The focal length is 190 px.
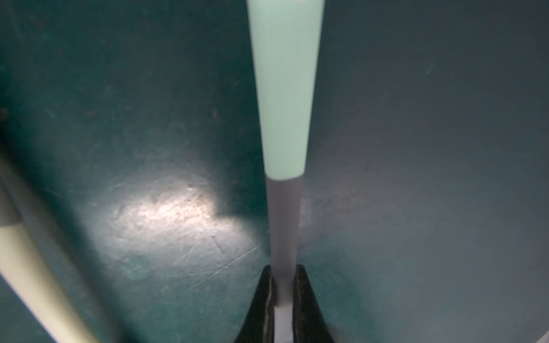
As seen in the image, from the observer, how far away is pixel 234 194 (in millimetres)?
88

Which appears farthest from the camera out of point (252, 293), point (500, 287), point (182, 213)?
point (500, 287)

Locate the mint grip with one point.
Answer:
(283, 89)

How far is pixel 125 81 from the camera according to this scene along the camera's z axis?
2.55 inches

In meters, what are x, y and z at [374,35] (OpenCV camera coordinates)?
(0.034, -0.045, 0.070)

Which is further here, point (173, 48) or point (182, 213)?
point (182, 213)

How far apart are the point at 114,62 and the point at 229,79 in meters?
0.036

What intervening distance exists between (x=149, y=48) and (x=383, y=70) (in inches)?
3.30

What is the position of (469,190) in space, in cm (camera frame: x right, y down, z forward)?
(10.6, 1.2, 10.8)

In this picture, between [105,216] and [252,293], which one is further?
[252,293]

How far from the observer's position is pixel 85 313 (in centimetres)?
10.1

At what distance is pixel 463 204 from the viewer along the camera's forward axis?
0.112 metres

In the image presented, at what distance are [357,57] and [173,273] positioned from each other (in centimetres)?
12.7

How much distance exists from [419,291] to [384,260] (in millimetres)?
52

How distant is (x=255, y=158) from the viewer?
82 millimetres

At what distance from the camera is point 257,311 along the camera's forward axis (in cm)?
6.6

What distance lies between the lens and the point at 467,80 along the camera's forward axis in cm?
8.2

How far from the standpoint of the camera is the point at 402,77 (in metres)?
0.078
